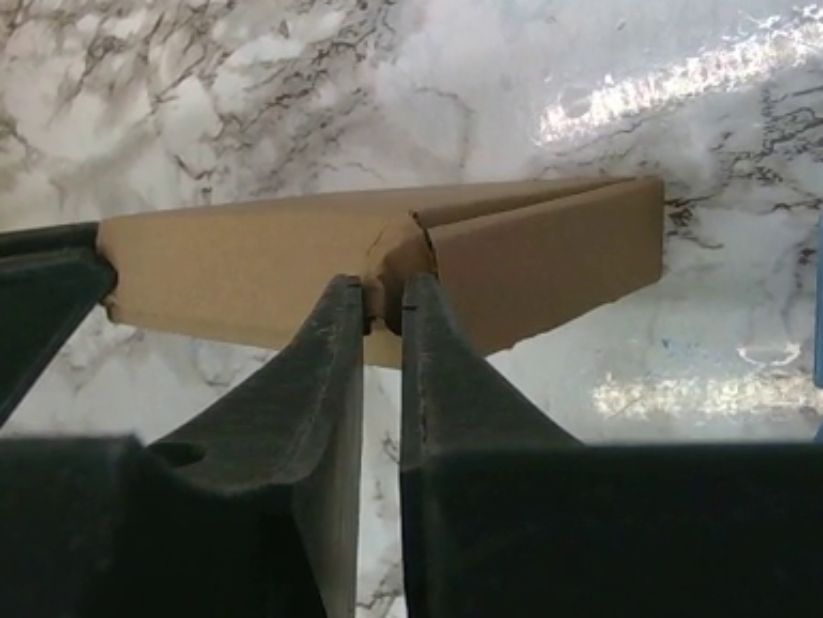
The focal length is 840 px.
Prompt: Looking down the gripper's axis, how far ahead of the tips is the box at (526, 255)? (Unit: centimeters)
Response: 1.4 centimeters

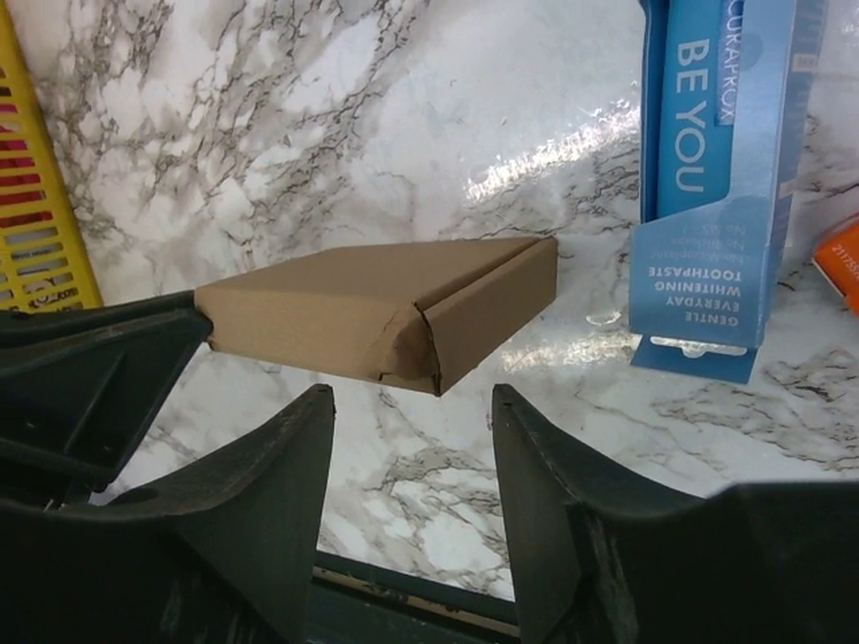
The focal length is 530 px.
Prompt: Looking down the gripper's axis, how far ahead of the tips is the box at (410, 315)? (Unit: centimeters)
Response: 1.5 centimeters

